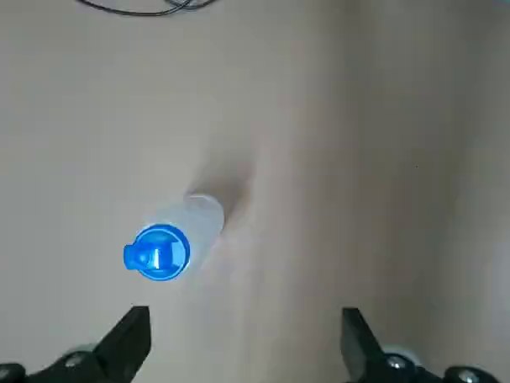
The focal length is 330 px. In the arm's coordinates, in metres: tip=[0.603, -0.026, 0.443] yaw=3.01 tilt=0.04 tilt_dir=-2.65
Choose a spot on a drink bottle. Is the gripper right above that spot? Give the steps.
Drink bottle: pixel (168, 248)
Going straight down, the gripper lands at: (256, 209)
Error right in the picture ≈ -0.094 m
Error up in the picture ≈ -0.015 m
Picture right, in the arm's axes = (cos(yaw), sin(yaw)) = (cos(3.01), sin(3.01)) = (-0.991, 0.131)
Picture up, in the arm's axes = (-sin(yaw), cos(yaw)) = (-0.131, -0.991)
Move = error right * picture right + error up * picture up = -0.094 * (-0.991, 0.131) + (-0.015) * (-0.131, -0.991) = (0.095, 0.003) m
Target = tip + move = (0.603, -0.026) + (0.095, 0.003) = (0.698, -0.023) m
Distance to move = sqrt(0.095^2 + 0.003^2) = 0.095 m
Lined up (within 0.02 m)? 0.095 >= 0.02, so no
